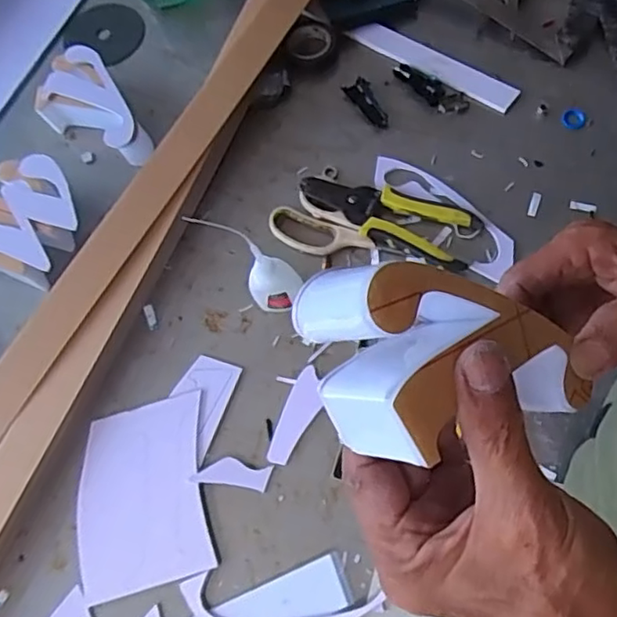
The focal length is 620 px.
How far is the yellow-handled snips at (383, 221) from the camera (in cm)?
58.9
